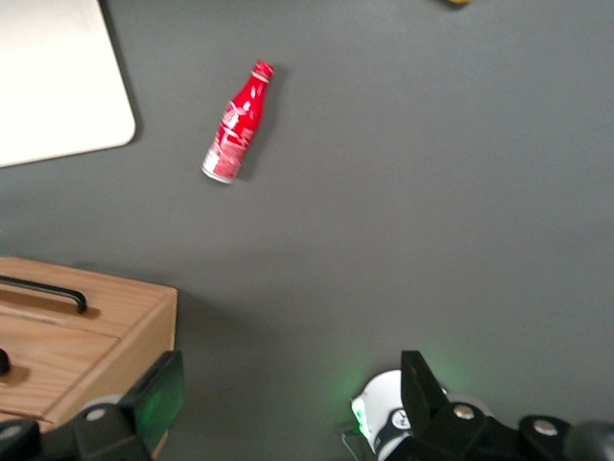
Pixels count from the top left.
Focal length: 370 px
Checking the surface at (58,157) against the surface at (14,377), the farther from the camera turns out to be the surface at (58,157).
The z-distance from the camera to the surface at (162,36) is 0.559 m.
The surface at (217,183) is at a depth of 0.621 m.
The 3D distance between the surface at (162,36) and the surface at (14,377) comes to 0.500 m.
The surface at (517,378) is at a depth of 0.705 m.
